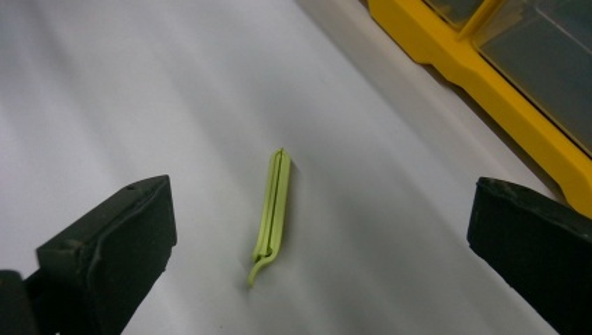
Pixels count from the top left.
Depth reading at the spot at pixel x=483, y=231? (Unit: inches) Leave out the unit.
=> 3.2
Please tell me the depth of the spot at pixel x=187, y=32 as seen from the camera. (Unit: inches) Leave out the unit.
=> 7.6
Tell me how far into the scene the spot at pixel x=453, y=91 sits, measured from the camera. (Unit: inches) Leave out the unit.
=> 7.7
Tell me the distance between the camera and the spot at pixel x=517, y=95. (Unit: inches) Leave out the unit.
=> 6.6
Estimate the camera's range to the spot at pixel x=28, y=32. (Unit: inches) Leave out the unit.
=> 7.1
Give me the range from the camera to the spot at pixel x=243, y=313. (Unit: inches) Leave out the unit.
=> 5.3
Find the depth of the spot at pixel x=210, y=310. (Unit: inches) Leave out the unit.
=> 5.2
